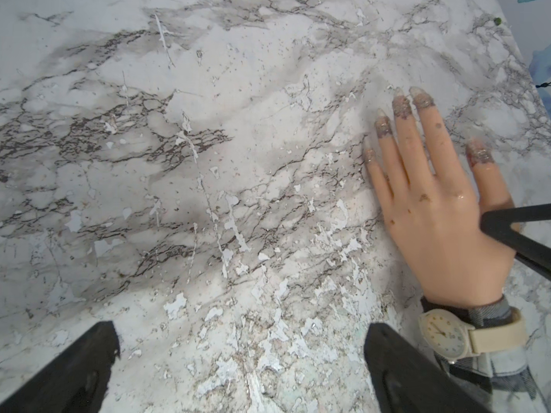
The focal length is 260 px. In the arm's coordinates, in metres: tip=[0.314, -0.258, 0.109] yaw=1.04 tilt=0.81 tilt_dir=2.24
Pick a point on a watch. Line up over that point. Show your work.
Watch: pixel (452, 336)
Spot straight below the gripper: (189, 300)
Error right in the picture ≈ 0.190 m
Error up in the picture ≈ -0.027 m
Picture right, in the arm's axes = (cos(yaw), sin(yaw)) = (cos(1.04), sin(1.04)) = (0.506, 0.862)
Picture up, in the arm's axes = (-sin(yaw), cos(yaw)) = (-0.862, 0.506)
Move = error right × picture right + error up × picture up = 0.190 × (0.506, 0.862) + (-0.027) × (-0.862, 0.506) = (0.119, 0.150) m
Goal = tip + move = (0.314, -0.258) + (0.119, 0.150) = (0.433, -0.108) m
Length of the move = √(0.119² + 0.150²) = 0.191 m
Lined up to begin with (within 0.02 m)? 0.191 ≥ 0.02, so no
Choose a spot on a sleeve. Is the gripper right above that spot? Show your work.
Sleeve: pixel (494, 376)
Spot straight below the gripper: (189, 300)
Error right in the picture ≈ 0.211 m
Error up in the picture ≈ -0.051 m
Picture right, in the arm's axes = (cos(yaw), sin(yaw)) = (cos(1.04), sin(1.04)) = (0.506, 0.862)
Picture up, in the arm's axes = (-sin(yaw), cos(yaw)) = (-0.862, 0.506)
Move = error right × picture right + error up × picture up = 0.211 × (0.506, 0.862) + (-0.051) × (-0.862, 0.506) = (0.151, 0.156) m
Goal = tip + move = (0.314, -0.258) + (0.151, 0.156) = (0.465, -0.102) m
Length of the move = √(0.151² + 0.156²) = 0.217 m
Lined up (within 0.02 m)? 0.217 ≥ 0.02, so no
